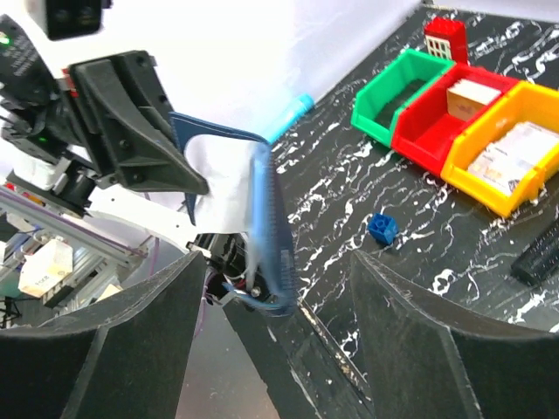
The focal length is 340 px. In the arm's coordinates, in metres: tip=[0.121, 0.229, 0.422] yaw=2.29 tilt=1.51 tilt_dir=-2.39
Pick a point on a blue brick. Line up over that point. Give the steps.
Blue brick: pixel (383, 227)
Where the gripper would land: (435, 393)
Gap right in the picture ≈ -0.016 m
Gap up in the picture ≈ 0.238 m
Picture right, in the arm's axes = (cos(yaw), sin(yaw)) = (cos(2.29), sin(2.29)) = (-0.659, 0.752)
Picture up, in the arm's axes = (-sin(yaw), cos(yaw)) = (-0.752, -0.659)
Move = gap right × picture right + gap up × picture up = -0.016 × (-0.659, 0.752) + 0.238 × (-0.752, -0.659) = (-0.168, -0.169) m
Goal = tip + move = (0.121, 0.229) + (-0.168, -0.169) = (-0.047, 0.060) m
Distance to move = √((-0.168)² + (-0.169)²) = 0.238 m
Lined up before moving (within 0.02 m)? 0.238 ≥ 0.02, so no
